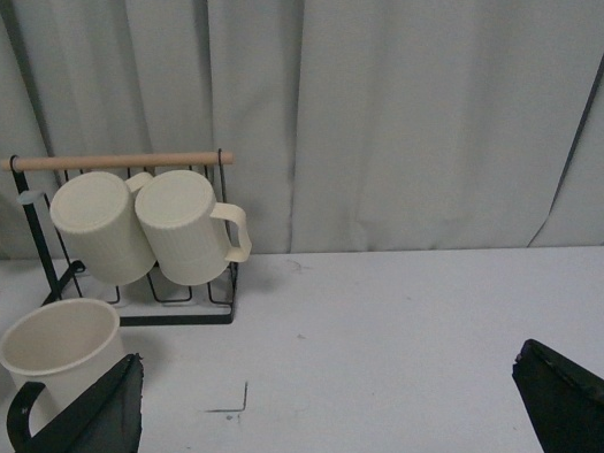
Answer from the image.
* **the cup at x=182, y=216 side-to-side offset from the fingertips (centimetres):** left by 9.1
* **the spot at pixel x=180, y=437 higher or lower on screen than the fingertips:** lower
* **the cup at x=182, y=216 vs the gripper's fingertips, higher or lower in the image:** higher
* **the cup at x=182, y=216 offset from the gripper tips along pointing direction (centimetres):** 29.9
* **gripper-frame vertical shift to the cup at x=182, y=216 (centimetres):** down by 10.8
